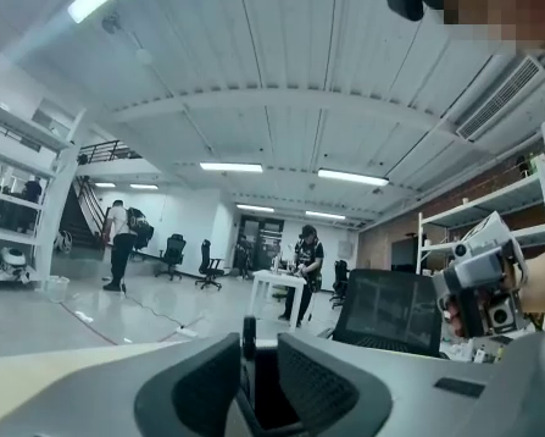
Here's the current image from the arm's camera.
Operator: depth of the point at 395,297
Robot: 0.758m
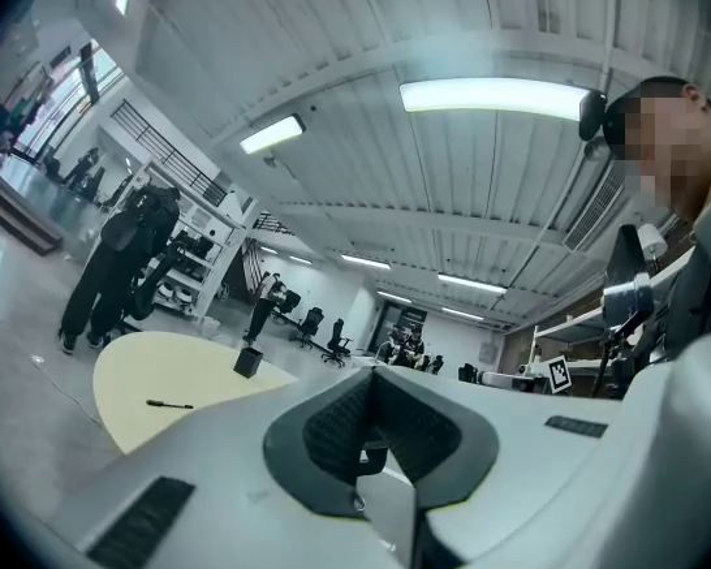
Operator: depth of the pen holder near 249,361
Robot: 0.857m
